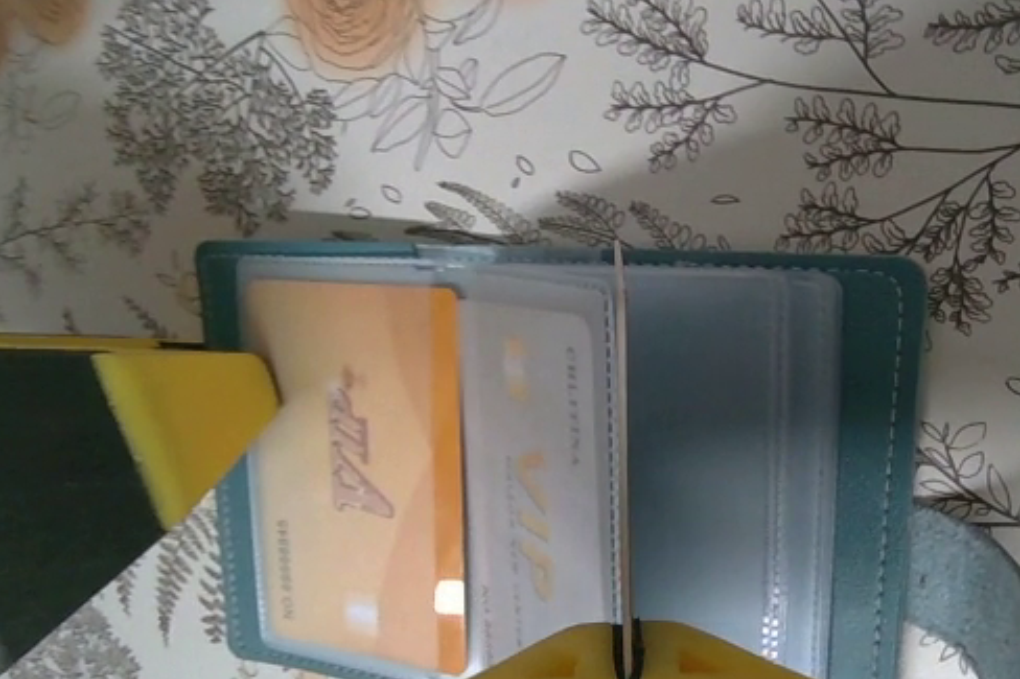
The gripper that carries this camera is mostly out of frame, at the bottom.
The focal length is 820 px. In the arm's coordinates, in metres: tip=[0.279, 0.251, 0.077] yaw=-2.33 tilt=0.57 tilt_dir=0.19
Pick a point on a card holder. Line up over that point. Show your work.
Card holder: at (770, 360)
Going straight down, the gripper lands at: (773, 519)
Error right in the image ≈ -0.001 m
Error up in the image ≈ 0.028 m
Image right, in the arm's axes = (cos(yaw), sin(yaw)) = (cos(-2.33), sin(-2.33)) = (-0.688, -0.725)
Image up, in the arm's axes = (-sin(yaw), cos(yaw)) = (0.725, -0.688)
Move = error right × image right + error up × image up = -0.001 × (-0.688, -0.725) + 0.028 × (0.725, -0.688) = (0.021, -0.019) m
Goal = tip + move = (0.279, 0.251) + (0.021, -0.019) = (0.300, 0.232) m
Length of the move = √(0.021² + (-0.019)²) = 0.028 m
Already lined up (within 0.02 m)? 0.028 ≥ 0.02, so no
